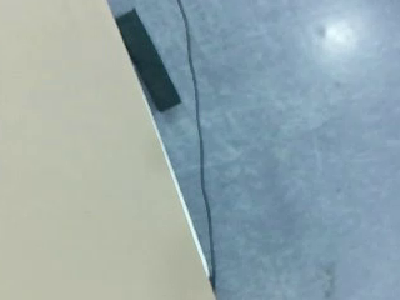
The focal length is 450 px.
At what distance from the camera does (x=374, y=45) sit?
1.302 meters

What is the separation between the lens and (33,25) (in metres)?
0.342

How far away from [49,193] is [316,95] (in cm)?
106.6

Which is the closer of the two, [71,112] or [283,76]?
[71,112]

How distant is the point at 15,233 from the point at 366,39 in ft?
3.992

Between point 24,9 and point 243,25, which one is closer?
point 24,9

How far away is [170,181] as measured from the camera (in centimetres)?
37.5

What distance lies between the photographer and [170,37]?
1236 millimetres

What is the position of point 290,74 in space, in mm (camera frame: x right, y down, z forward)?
(263, -217, 1284)

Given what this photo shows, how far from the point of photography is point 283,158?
131.4cm

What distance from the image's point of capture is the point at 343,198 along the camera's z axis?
135.3cm

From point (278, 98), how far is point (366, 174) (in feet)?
1.214

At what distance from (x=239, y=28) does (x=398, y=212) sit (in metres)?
0.761

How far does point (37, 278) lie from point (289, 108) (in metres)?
1.035

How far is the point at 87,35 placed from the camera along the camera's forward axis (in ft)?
1.146

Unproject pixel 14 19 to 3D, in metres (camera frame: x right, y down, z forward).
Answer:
(-0.147, -0.109, 0.339)

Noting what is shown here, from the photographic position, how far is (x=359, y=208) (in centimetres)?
136.3

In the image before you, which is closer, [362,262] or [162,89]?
[162,89]

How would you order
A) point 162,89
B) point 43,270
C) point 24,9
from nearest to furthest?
point 24,9 → point 43,270 → point 162,89

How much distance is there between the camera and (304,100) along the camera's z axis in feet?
4.261

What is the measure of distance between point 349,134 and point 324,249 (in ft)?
1.177

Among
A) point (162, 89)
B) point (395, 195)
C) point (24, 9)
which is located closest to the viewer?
point (24, 9)

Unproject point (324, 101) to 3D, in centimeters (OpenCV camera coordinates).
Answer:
(36.7, -14.3, 130.6)
